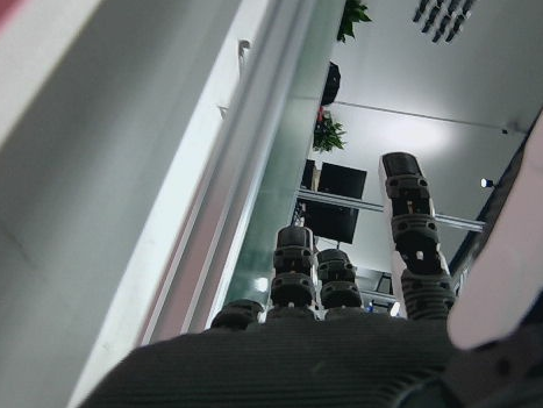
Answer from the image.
pixel (458, 314) to pixel (355, 391) dist (mm):
19
pixel (355, 391) distance from viewpoint (mm):
79
pixel (540, 343) z-depth (mm):
66
est. distance pixel (430, 249) to pixel (424, 321) (mm):
93
direct distance pixel (434, 384)–pixel (540, 343) (mm):
17
pixel (434, 384)/pixel (424, 321) closer to camera:
pixel (434, 384)
